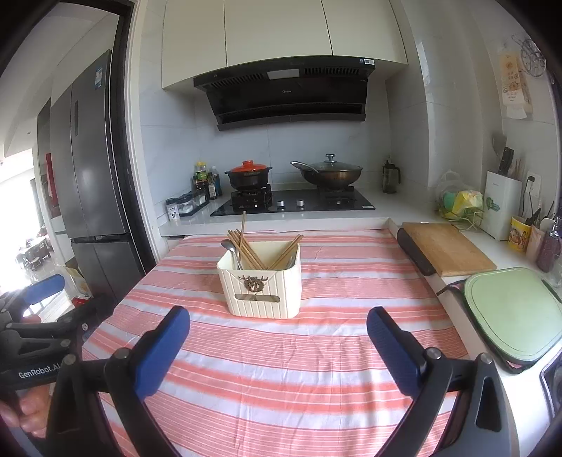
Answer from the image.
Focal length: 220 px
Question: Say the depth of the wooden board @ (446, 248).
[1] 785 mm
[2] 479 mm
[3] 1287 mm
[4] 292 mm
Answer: [2]

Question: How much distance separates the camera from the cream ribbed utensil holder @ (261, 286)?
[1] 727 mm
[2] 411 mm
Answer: [2]

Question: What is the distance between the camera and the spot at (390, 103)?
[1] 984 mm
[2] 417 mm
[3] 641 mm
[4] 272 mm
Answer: [1]

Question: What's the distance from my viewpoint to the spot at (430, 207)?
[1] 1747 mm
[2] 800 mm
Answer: [2]

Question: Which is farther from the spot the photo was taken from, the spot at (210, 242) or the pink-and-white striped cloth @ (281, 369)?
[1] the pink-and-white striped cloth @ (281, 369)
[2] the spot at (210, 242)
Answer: [2]

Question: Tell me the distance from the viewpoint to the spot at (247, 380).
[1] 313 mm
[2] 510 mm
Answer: [1]

